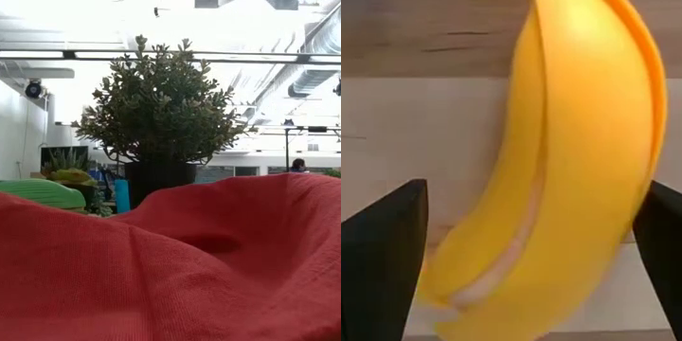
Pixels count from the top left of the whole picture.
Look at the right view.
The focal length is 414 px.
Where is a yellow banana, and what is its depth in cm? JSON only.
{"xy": [558, 150], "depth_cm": 8.2}
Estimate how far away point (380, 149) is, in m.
0.110
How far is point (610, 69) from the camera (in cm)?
8.0
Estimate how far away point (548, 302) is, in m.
0.097
